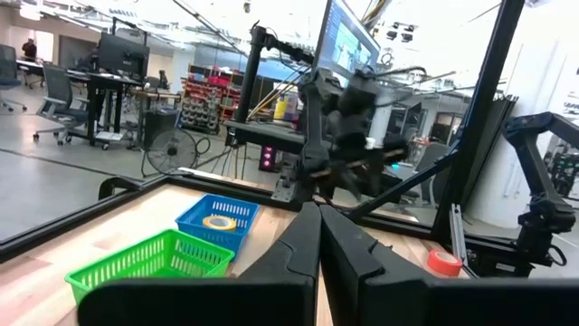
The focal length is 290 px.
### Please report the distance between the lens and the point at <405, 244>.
72 cm

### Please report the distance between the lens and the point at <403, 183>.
79 cm

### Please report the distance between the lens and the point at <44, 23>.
413 cm

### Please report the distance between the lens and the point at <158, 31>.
426 cm

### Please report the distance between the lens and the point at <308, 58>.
120 cm

